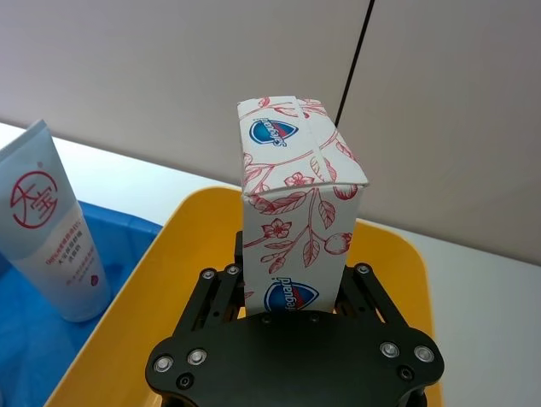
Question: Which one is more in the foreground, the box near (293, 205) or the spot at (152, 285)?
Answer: the box near (293, 205)

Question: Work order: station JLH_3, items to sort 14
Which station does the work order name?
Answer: JLH_3

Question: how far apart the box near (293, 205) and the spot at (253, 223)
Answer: approximately 1.3 cm

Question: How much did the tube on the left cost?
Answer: Can't tell from the photo.

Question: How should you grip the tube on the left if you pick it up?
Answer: Gently, without squeezing out its contents.

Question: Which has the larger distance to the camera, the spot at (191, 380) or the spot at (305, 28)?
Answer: the spot at (305, 28)

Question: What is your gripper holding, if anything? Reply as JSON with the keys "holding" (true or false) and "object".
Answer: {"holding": true, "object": "white carton with a red floral print"}

